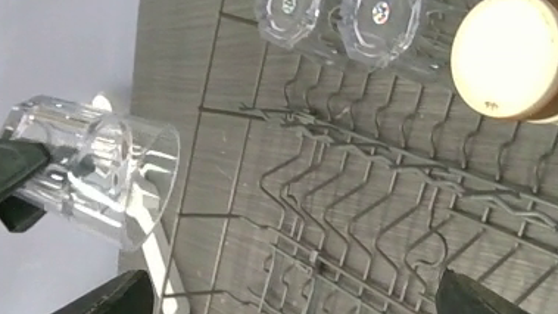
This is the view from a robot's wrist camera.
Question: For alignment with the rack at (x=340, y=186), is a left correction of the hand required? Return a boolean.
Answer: false

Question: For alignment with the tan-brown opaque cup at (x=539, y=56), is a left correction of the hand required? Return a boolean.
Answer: false

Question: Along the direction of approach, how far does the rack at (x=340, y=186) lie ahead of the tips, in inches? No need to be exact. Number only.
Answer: 11

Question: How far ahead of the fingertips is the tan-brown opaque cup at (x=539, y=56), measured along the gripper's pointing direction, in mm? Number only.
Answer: 159

